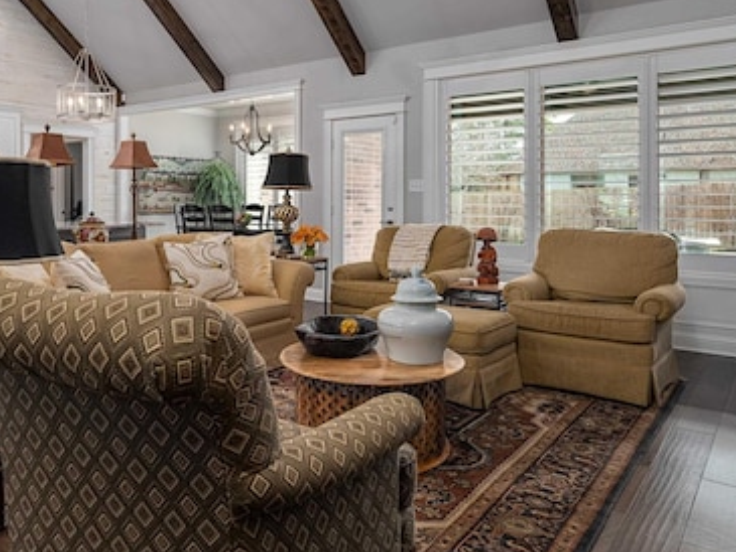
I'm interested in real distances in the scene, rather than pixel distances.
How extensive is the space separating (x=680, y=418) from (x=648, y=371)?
0.26 m

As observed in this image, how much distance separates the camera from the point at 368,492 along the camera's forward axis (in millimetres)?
1486

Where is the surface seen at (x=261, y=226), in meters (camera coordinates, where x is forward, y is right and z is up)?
(9.30, -1.63, 0.75)

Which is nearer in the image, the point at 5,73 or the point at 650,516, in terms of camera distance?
the point at 650,516

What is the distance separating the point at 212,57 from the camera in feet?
24.1

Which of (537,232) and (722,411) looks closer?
(722,411)

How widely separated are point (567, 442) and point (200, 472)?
96.8 inches

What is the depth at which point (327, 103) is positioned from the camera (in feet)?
22.5

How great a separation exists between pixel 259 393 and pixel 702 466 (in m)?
2.59

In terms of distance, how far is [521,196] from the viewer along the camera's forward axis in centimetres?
586

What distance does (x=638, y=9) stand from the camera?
523 cm

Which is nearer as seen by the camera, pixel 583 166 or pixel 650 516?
pixel 650 516

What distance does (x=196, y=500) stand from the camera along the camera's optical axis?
112cm

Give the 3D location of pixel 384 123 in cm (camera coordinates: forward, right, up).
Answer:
(650, 14, 159)

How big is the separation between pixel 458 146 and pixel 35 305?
5.40m

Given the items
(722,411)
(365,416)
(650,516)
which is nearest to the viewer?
(365,416)

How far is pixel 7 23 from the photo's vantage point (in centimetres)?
728

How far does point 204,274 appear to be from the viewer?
13.2 ft

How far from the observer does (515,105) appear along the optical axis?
578 centimetres

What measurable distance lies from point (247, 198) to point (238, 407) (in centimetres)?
1137

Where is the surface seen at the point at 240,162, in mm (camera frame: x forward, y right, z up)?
(11993, -2515, 2245)

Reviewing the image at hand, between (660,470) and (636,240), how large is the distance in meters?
1.76

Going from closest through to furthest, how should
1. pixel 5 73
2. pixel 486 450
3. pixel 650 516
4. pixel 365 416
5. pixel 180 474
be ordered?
1. pixel 180 474
2. pixel 365 416
3. pixel 650 516
4. pixel 486 450
5. pixel 5 73
